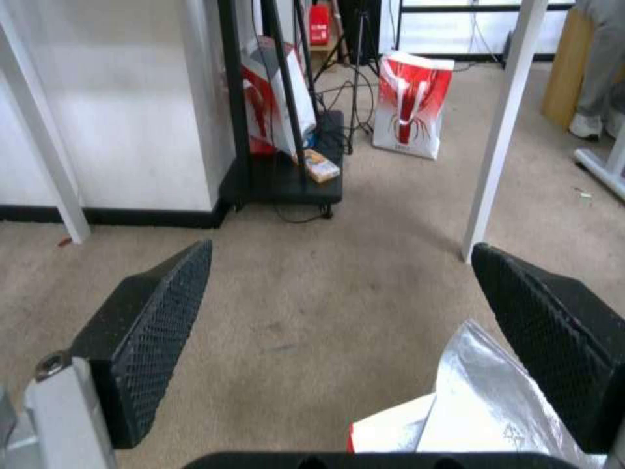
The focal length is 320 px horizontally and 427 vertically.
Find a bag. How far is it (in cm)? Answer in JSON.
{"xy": [413, 82], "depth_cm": 128.2}
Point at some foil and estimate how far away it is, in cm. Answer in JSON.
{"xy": [489, 408], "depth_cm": 34.9}
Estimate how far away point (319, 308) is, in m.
0.812
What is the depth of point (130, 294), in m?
0.083
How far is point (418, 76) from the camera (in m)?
1.272
